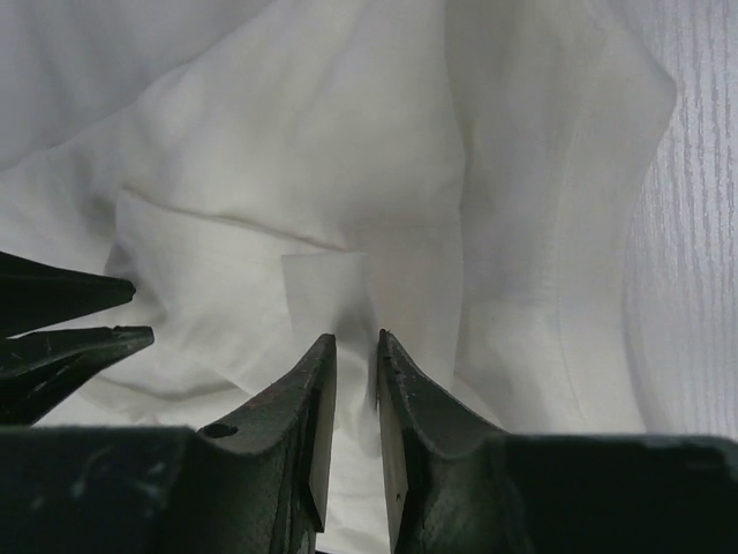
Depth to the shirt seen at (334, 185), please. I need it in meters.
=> 0.174 m.
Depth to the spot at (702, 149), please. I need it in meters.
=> 0.126 m.
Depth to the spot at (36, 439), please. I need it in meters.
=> 0.033 m.
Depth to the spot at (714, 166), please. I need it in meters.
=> 0.126 m.
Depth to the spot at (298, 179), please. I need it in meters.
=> 0.179 m.
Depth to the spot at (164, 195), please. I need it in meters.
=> 0.210 m.
